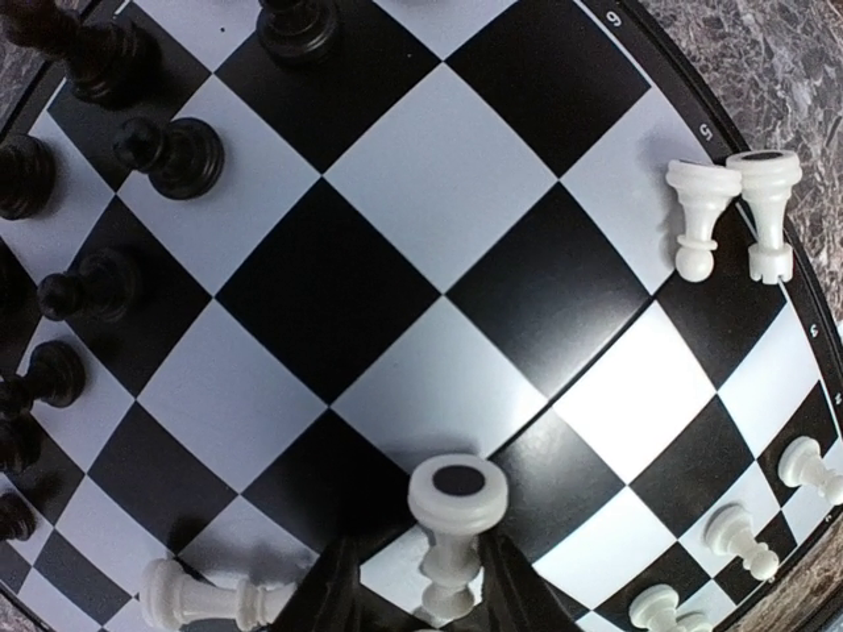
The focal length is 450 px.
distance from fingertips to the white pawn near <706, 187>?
0.097 m
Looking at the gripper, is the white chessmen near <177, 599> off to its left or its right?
left
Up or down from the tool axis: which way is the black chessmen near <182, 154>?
up
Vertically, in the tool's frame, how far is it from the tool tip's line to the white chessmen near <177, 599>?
0.008 m down
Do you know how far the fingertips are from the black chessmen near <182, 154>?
0.095 m
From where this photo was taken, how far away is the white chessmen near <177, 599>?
0.083 m
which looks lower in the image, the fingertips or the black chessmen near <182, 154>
the fingertips
